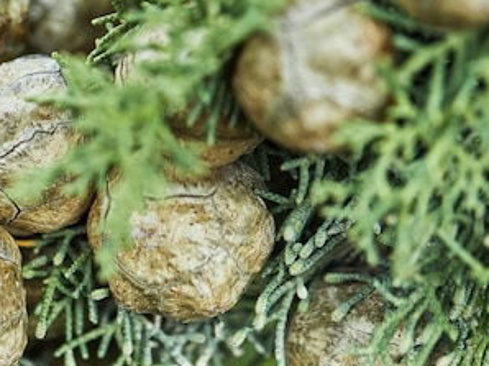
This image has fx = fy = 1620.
[request] In this picture, how far from the camera is the small immature cone seen at (189,245)? Report lengths in inches.
[reply] roughly 10.2 inches
[request] Measure the straight-line distance from the small immature cone seen at (189,245) to the spot at (309,87). Report lengths in inches.
[reply] roughly 1.4 inches
[request] Tell me how far into the scene the spot at (243,176) sits, measured from the camera. Report lengths in inches.
[reply] roughly 10.5 inches
[request] Distance from the spot at (330,102) to the spot at (310,17)? Report lengths in inches.
[reply] roughly 0.5 inches
